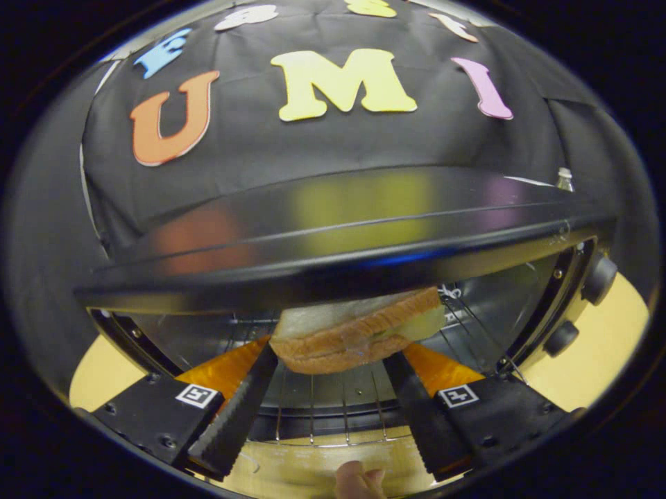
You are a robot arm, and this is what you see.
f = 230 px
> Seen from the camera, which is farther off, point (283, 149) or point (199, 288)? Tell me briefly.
Point (283, 149) is farther.
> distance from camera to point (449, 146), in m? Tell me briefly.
Roughly 0.529 metres.
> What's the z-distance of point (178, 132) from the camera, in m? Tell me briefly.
I'd say 0.443 metres.
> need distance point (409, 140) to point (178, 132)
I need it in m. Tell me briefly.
That's roughly 0.640 metres.
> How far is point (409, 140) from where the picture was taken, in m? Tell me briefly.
Depth: 0.517 metres.
